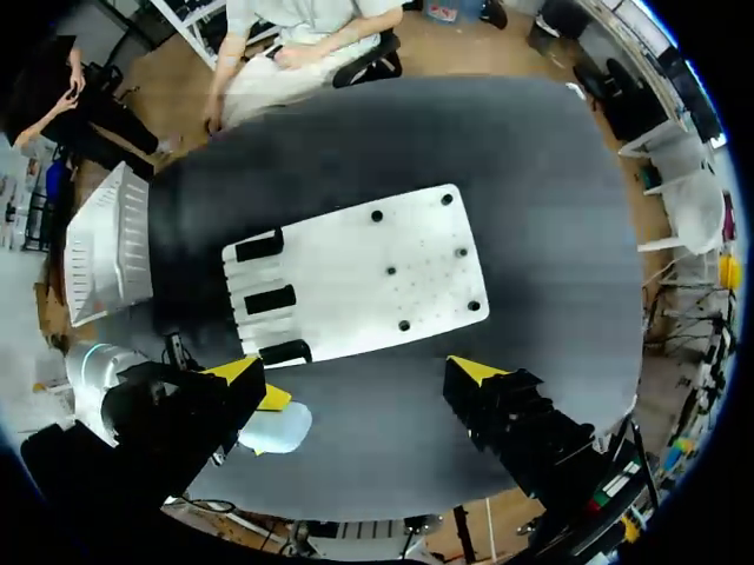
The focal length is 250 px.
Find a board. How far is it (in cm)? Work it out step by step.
Pixel: (377, 277)
Edge pixels: (336, 211), (372, 351)
Size in the image = sqrt((372 - 336)**2 + (351 - 211)**2) = 145 px
Actual size ~ 16.1 cm
Distance = focal length * actual size / size in the image = 250 * 16.1 / 145 = 27.8 cm
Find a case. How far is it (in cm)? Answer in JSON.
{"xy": [277, 427], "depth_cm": 13.3}
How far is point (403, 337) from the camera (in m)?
0.264
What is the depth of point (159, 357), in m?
0.298
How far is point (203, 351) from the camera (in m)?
0.292
